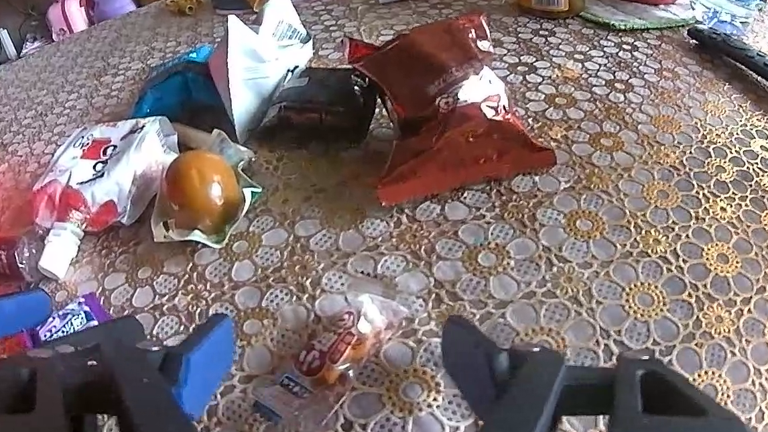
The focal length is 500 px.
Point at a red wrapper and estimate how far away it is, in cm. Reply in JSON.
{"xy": [449, 109], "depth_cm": 19.8}
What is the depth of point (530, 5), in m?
0.355
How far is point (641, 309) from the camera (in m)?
0.158
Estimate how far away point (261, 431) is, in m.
0.151
